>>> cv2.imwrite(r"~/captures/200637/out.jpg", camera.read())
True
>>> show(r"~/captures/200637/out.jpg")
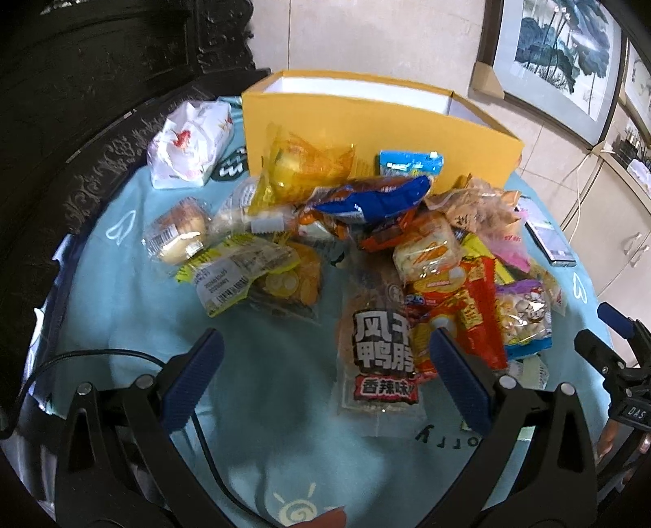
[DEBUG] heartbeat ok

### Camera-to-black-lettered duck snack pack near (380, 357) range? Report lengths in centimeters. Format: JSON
{"answer_cm": 13.0}

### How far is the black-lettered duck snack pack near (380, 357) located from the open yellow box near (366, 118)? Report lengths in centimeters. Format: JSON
{"answer_cm": 21.1}

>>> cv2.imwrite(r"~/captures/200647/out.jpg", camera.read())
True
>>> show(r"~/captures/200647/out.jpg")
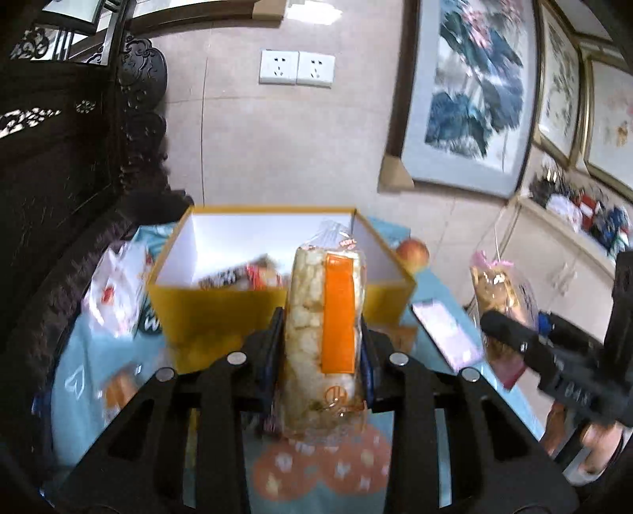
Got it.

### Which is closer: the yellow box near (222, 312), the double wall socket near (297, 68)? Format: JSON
{"answer": "yellow box"}

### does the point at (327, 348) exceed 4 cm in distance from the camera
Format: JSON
{"answer": true}

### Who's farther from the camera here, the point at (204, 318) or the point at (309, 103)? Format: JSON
{"answer": "point at (309, 103)"}

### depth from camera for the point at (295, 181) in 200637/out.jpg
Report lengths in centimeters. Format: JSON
{"answer_cm": 19.6}

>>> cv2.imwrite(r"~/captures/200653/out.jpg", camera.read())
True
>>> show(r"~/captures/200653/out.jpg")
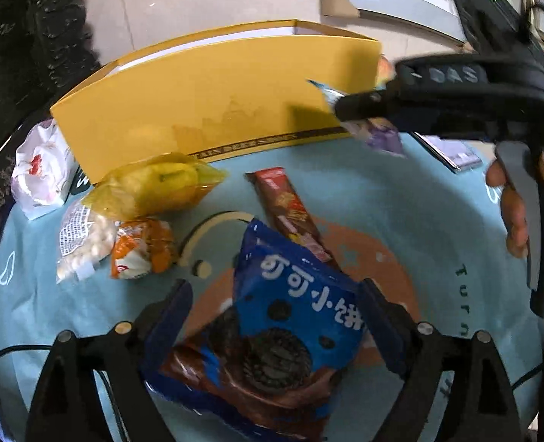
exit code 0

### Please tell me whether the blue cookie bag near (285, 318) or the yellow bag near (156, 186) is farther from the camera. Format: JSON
{"answer": "yellow bag"}

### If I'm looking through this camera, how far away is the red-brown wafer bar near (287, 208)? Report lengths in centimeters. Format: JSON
{"answer_cm": 17.5}

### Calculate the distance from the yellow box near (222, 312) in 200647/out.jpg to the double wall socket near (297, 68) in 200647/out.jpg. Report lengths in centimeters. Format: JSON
{"answer_cm": 53.1}

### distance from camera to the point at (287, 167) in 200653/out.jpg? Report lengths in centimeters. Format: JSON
{"answer_cm": 22.1}

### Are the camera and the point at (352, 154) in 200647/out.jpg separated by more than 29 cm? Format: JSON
{"answer": true}

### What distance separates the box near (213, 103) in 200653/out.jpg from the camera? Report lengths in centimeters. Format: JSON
{"answer_cm": 17.8}

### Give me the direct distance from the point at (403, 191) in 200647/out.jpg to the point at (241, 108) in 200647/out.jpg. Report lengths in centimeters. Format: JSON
{"answer_cm": 51.0}

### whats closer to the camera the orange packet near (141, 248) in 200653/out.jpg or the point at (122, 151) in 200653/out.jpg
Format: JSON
{"answer": "orange packet near (141, 248) in 200653/out.jpg"}

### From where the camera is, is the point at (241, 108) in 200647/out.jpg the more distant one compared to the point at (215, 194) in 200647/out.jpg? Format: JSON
{"answer": false}

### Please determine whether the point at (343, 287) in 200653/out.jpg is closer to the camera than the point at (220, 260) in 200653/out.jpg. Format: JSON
{"answer": true}

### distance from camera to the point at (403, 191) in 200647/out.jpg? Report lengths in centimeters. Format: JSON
{"answer_cm": 68.8}

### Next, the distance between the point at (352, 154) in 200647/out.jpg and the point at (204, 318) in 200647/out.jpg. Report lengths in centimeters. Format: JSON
{"answer_cm": 52.8}

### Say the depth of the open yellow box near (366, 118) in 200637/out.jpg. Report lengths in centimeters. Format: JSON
{"answer_cm": 21.5}

